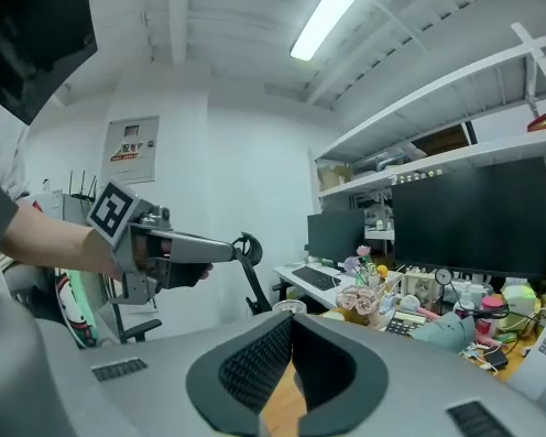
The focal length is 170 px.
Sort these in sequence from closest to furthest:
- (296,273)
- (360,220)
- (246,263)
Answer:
(246,263), (360,220), (296,273)

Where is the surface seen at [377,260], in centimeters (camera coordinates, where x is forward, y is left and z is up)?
(112.2, -81.9, -32.6)

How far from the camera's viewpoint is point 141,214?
18.8cm

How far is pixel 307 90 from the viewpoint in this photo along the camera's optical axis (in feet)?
5.726

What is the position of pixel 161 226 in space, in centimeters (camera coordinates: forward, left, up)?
(21.3, 15.7, -0.9)

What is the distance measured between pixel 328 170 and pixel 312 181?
0.263m

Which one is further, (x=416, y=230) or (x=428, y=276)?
(x=416, y=230)

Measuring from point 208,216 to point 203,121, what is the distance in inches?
32.74

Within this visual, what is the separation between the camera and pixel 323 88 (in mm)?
1547

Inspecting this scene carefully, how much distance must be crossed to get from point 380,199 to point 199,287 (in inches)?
75.14

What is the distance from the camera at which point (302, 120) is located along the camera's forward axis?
5.808ft

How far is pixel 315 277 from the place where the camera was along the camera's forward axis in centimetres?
102.2

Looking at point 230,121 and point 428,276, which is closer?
point 428,276

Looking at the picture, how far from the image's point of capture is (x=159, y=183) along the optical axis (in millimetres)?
1148

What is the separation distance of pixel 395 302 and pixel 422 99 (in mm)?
1134

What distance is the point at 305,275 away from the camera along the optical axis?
1108 mm

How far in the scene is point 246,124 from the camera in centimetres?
151.1

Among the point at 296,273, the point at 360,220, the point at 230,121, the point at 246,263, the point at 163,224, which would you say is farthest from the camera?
the point at 230,121

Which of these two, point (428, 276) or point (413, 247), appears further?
point (413, 247)

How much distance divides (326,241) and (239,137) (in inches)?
47.85

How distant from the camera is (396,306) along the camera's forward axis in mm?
518

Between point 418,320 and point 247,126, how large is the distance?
1.838 metres

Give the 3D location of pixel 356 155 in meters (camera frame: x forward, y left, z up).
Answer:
(1.590, -0.874, 0.691)
